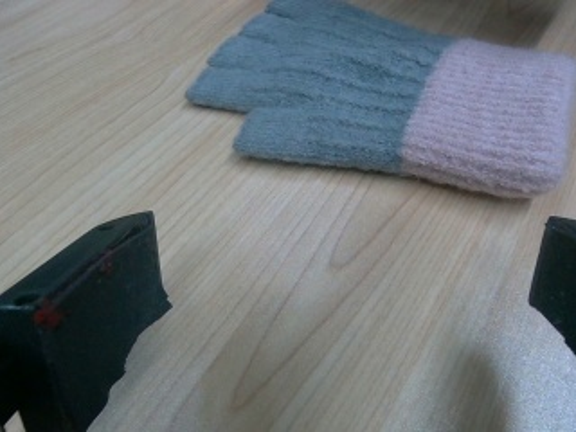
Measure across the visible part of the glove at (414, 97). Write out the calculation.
Physical size ≈ 15.2 cm
Edges: (210, 65), (567, 122)
Apparent size = √((567 - 210)² + (122 - 65)²) = 362 px
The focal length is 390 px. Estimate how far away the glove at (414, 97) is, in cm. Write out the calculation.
Depth = focal length · physical size / apparent size = 390 · 15.2 / 362 = 16.4 cm
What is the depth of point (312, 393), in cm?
10.4
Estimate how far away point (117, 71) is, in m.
0.205
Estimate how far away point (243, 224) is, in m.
0.140
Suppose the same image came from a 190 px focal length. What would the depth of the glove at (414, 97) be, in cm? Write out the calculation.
Depth = focal length · physical size / apparent size = 190 · 15.2 / 362 = 8.0 cm
